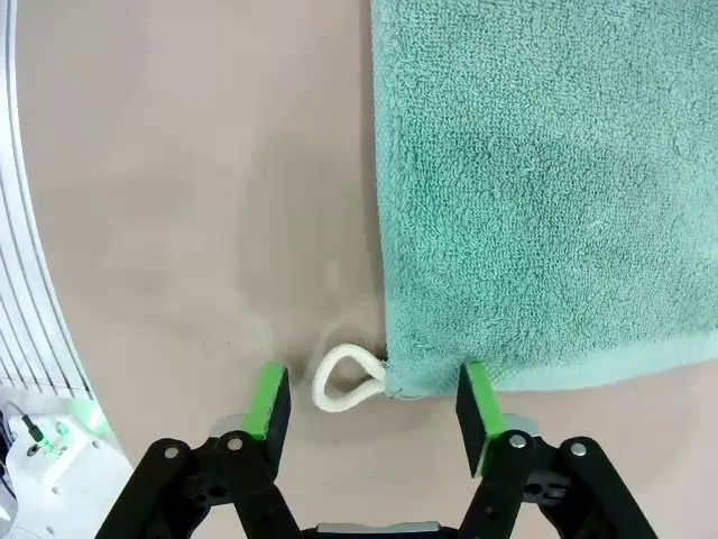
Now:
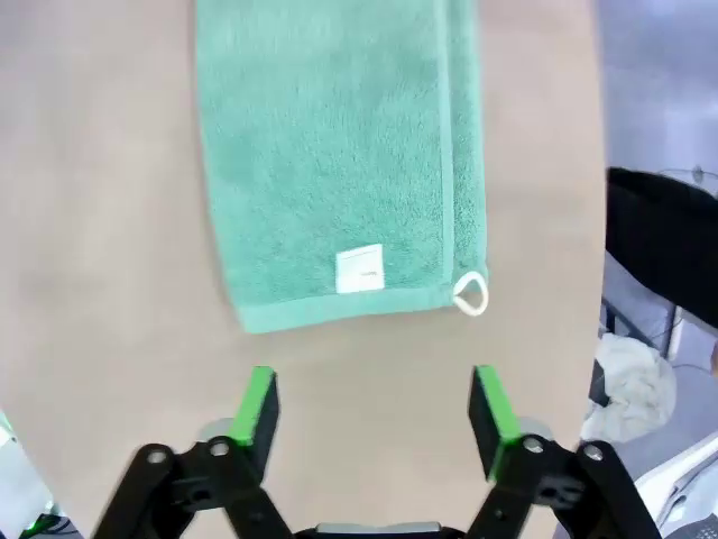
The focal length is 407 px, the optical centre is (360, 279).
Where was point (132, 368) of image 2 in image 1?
hidden
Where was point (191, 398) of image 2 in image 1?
hidden
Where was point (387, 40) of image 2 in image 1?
out of view
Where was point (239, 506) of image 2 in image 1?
on the gripper
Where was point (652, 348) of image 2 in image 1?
out of view
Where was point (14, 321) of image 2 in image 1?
[225, 335]
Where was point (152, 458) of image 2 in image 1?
on the gripper
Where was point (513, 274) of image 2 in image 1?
out of view
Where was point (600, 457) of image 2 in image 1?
on the gripper
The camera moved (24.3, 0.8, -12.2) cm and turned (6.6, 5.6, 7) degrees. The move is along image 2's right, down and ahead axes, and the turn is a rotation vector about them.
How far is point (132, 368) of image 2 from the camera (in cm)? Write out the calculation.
Same point in image 1: hidden, so can't triangulate
Estimated depth ≈ 28.6 cm
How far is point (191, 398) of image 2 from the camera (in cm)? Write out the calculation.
Same point in image 1: hidden, so can't triangulate
Estimated depth ≈ 29.9 cm
